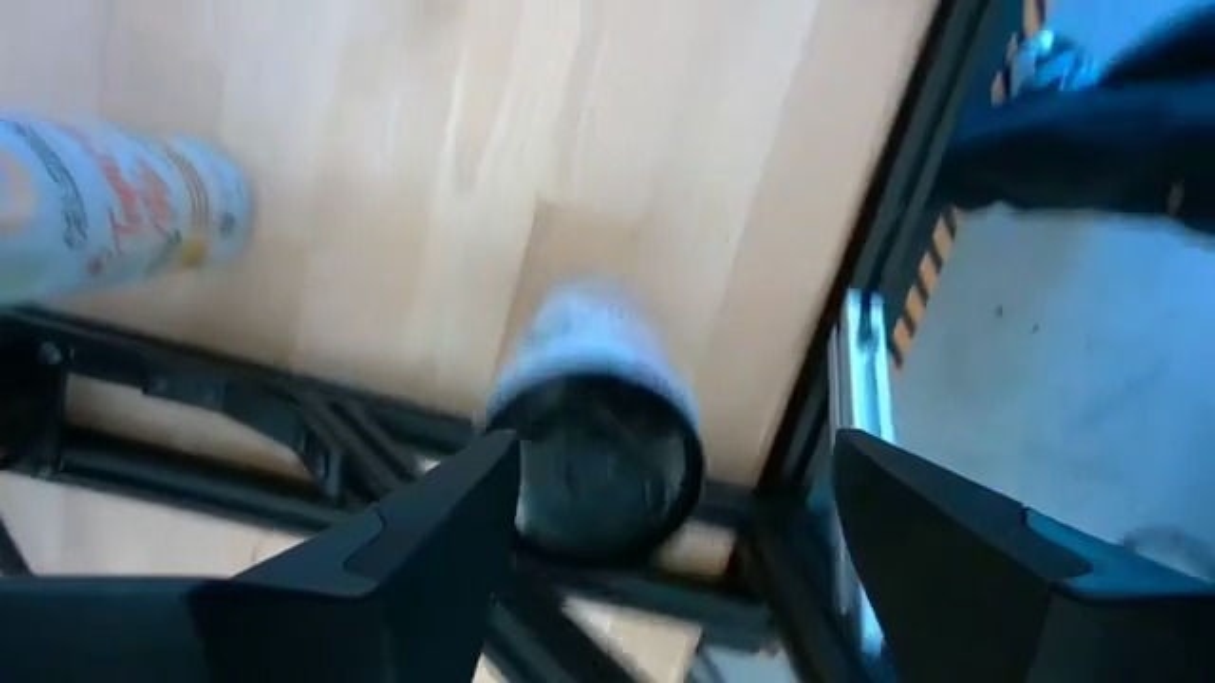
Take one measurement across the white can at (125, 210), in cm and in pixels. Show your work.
Actual size ≈ 5.1 cm
Edge pixels: (125, 133), (125, 281)
Apparent size = 281 - 133 = 148 px
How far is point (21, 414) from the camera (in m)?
0.254
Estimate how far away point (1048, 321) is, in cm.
115.9
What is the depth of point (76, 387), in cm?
28.4
